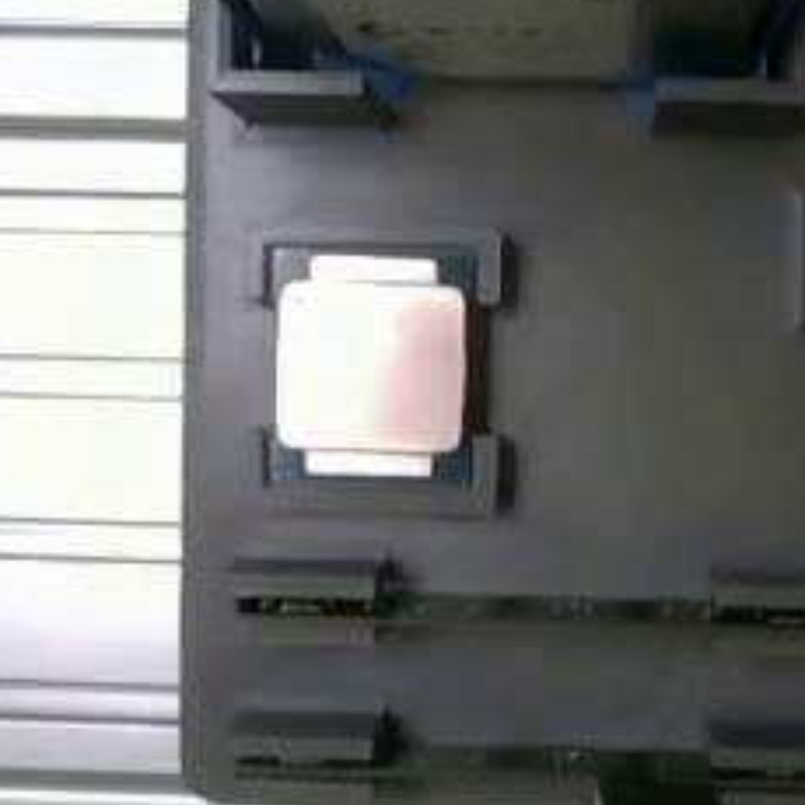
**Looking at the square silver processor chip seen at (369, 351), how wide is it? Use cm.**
4.2

